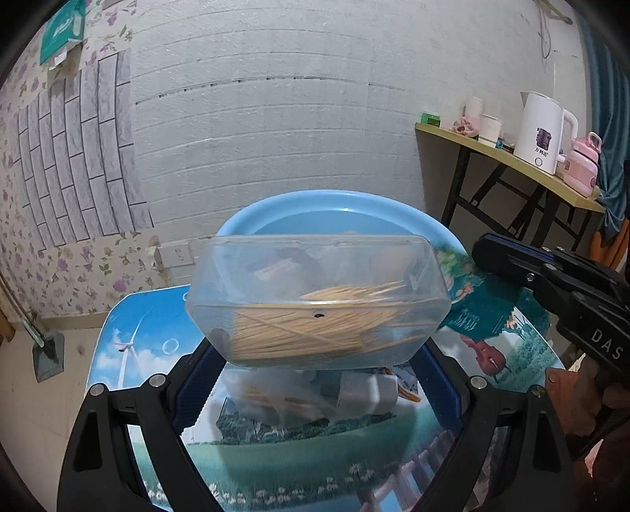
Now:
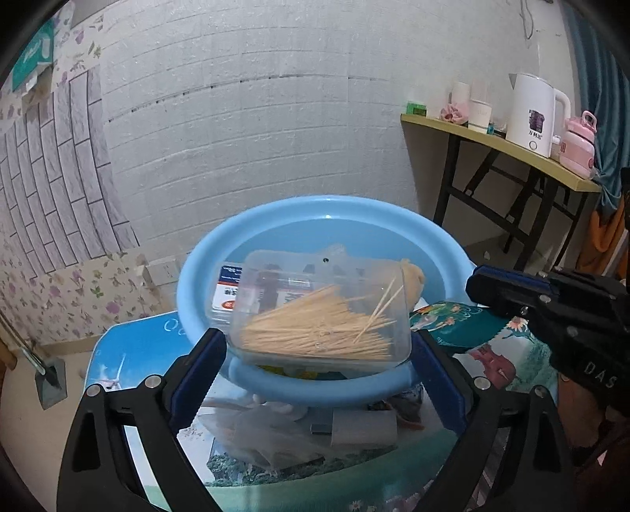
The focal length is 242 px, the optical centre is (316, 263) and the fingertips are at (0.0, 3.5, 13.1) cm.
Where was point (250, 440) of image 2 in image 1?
[262, 398]
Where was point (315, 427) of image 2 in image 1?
[324, 388]
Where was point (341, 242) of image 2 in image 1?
[356, 233]
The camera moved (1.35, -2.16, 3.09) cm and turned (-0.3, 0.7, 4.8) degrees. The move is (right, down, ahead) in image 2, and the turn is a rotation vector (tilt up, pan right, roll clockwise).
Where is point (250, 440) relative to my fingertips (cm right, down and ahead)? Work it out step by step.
Match in image 1: (262, 398)
Lens distortion: too large to triangulate
Depth by eye ≈ 14.9 cm
Right of the camera ≈ -5.2 cm
Down from the camera ≈ 14.0 cm
Offset = (right, down, depth) - fingertips = (-5.2, 14.0, 14.9) - (0.0, 3.5, 13.1) = (-5.2, 10.5, 1.8) cm
Is that point where the fingertips would close? no
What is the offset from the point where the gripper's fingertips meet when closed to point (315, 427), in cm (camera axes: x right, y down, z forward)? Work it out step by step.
Match in image 1: (324, 388)
Lens distortion: too large to triangulate
Depth by eye ≈ 15.8 cm
Right of the camera ≈ -0.1 cm
Down from the camera ≈ 12.9 cm
Offset = (right, down, depth) - fingertips = (-0.1, 12.9, 15.8) - (0.0, 3.5, 13.1) = (-0.1, 9.4, 2.7) cm
Is that point where the fingertips would close? no
